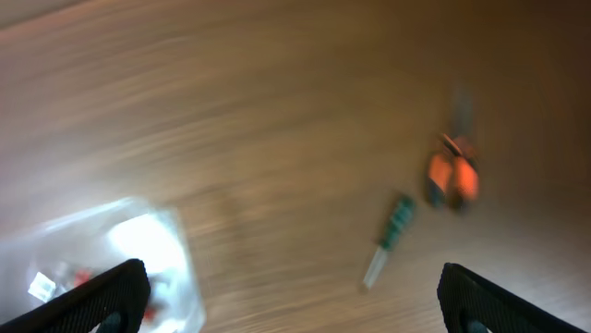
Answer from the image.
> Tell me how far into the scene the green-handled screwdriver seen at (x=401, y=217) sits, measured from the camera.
Approximately 396 millimeters
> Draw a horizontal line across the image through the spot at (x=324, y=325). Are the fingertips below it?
No
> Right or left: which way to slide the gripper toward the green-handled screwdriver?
Right
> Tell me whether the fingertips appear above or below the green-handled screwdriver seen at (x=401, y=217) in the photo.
Below
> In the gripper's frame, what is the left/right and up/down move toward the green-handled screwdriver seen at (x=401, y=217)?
Right: 142 millimeters, then down: 156 millimeters
